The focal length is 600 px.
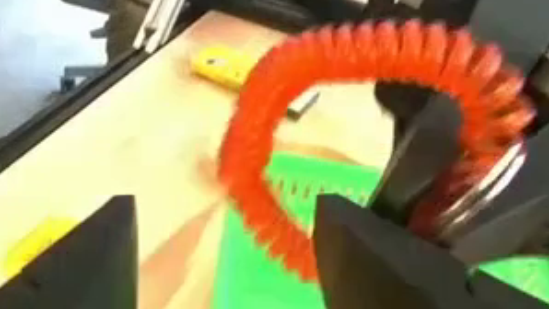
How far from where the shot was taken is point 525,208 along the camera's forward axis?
11.4 centimetres

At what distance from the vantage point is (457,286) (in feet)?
0.25

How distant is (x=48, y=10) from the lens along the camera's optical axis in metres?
2.29

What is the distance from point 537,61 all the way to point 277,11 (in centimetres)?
43.2

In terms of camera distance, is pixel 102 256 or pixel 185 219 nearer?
pixel 102 256

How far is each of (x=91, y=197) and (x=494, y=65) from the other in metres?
0.28

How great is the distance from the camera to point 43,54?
2.02m

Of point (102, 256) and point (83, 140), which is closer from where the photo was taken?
point (102, 256)

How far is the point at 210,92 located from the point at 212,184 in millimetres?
106

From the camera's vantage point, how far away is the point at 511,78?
0.11 meters

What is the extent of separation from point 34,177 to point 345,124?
0.23m

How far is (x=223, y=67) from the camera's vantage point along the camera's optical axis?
1.522 feet

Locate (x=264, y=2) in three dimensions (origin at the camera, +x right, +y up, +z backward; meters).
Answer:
(-0.011, 0.142, -0.555)

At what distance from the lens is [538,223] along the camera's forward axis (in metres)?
0.12

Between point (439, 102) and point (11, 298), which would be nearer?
point (11, 298)

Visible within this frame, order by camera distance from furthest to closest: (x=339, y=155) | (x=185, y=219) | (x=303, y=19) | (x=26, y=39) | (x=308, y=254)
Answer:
1. (x=26, y=39)
2. (x=303, y=19)
3. (x=339, y=155)
4. (x=185, y=219)
5. (x=308, y=254)

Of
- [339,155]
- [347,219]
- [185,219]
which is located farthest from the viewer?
[339,155]

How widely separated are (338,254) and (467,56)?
0.04 meters

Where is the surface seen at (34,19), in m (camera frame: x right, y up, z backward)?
(-0.943, 0.530, -2.204)

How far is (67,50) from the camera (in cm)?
207.0

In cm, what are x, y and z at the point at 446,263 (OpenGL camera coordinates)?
(2.2, -1.4, -8.2)

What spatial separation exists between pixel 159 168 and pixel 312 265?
0.27 meters

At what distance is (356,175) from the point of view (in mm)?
319
